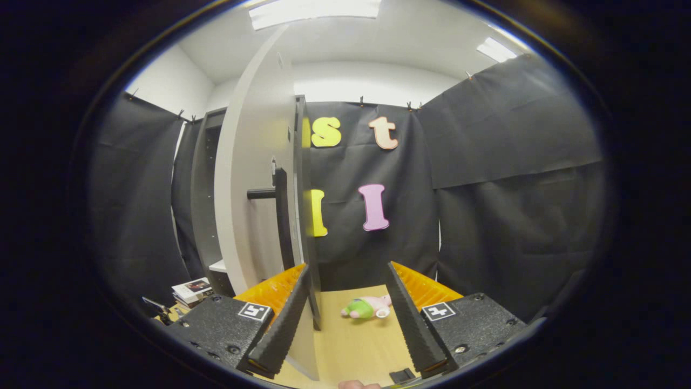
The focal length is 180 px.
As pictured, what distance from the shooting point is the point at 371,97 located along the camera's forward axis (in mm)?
1009

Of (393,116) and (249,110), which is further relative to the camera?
(393,116)

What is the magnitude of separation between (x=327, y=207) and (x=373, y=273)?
50.1 centimetres

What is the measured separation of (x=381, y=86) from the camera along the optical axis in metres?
1.026

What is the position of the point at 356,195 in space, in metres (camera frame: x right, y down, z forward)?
(0.050, -0.017, 0.924)

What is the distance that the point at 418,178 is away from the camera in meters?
0.947

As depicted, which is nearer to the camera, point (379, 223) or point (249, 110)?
point (249, 110)

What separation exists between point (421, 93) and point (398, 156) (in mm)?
732

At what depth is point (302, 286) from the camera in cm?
11.8

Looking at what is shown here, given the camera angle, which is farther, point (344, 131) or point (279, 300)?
point (344, 131)

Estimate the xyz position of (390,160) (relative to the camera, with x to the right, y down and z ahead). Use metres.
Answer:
(0.254, -0.250, 0.952)

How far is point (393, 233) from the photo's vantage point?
916mm

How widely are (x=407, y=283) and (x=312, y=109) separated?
113.8 centimetres

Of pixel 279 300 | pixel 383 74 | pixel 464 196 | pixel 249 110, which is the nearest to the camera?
pixel 279 300

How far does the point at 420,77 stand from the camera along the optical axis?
1052mm

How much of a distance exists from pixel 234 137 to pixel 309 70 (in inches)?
57.78

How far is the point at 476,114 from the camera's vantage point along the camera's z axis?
1.944 ft

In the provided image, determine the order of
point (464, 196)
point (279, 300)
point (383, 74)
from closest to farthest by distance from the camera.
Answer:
point (279, 300) < point (464, 196) < point (383, 74)

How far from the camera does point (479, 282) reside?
62.8 cm

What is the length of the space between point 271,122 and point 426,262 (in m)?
1.079

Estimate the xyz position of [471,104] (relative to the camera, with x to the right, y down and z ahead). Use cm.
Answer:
(66.5, -57.2, 59.9)

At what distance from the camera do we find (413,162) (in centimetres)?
95.7

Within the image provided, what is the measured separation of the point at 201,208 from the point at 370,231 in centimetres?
79.3
